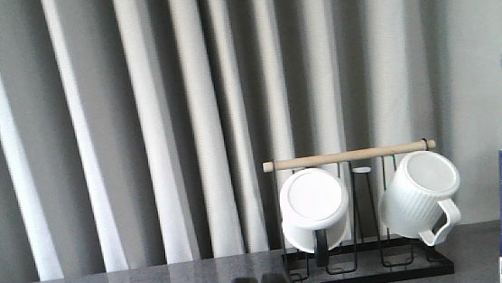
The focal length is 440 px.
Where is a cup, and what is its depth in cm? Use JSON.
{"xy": [423, 185], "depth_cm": 55.4}
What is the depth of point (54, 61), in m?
0.732
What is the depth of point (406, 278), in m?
0.606
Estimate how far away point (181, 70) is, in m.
0.718
